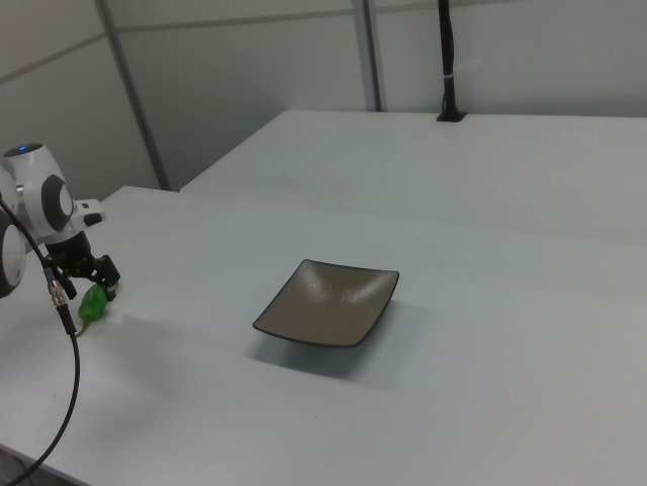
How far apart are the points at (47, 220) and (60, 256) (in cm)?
17.2
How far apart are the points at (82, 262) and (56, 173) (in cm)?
19.5
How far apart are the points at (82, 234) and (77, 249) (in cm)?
3.1
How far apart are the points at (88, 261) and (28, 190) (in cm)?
22.8
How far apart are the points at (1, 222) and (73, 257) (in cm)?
53.1
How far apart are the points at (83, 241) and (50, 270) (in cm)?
11.7
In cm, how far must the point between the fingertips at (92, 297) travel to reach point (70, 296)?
4.6
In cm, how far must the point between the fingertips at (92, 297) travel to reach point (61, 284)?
6.7
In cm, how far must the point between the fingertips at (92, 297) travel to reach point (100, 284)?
6.8
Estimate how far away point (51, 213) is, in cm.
102.1
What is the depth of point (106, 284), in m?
1.234
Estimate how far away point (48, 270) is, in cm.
124.2
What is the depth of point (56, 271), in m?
1.269
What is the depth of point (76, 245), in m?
1.175
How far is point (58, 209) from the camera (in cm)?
103.2
